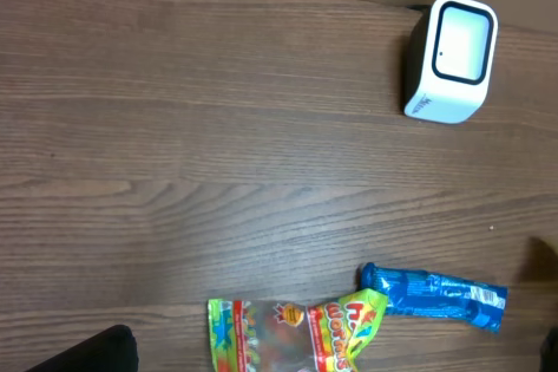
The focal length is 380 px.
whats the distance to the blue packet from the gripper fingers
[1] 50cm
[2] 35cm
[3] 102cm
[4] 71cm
2
